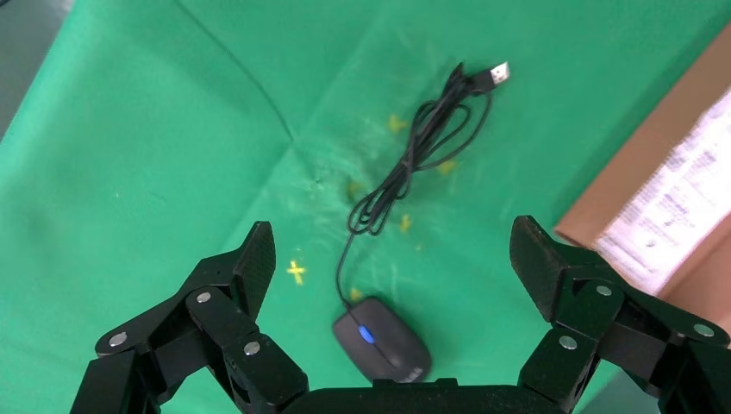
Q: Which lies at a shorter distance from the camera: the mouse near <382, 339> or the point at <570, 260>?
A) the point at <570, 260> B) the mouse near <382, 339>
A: A
